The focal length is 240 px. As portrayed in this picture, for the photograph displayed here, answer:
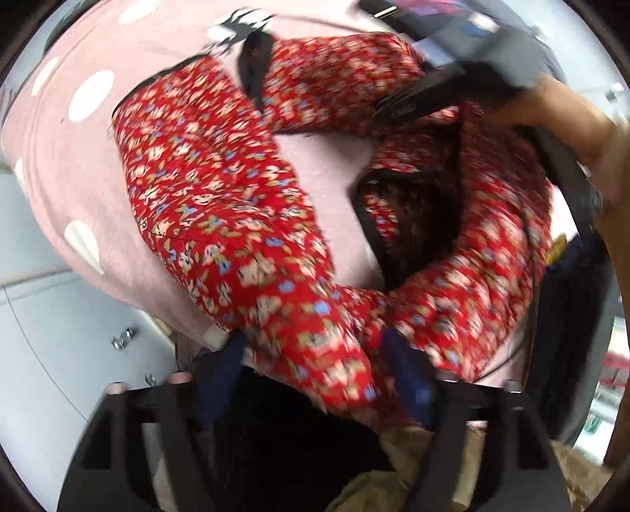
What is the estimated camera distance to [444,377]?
0.080 metres

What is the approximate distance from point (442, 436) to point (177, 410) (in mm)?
84

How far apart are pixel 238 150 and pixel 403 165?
0.553 feet

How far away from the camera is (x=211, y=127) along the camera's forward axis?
0.183 m

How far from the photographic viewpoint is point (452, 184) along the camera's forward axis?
0.722 feet

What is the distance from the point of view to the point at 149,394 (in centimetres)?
6.4

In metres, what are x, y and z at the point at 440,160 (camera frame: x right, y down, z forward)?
(0.140, -0.116, 0.224)

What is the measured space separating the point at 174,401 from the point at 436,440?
0.279ft

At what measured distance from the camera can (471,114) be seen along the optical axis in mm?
163

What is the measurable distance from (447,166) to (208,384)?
0.927 feet

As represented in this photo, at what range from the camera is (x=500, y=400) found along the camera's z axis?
62 mm

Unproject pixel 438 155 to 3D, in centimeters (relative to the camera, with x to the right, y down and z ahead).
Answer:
(14.0, -12.3, 22.4)

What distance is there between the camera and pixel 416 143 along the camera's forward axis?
23.3 cm

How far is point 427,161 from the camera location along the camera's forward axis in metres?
0.227

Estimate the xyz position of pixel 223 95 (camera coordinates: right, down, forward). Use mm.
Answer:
(-86, -163, 178)

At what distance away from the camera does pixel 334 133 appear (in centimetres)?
25.6
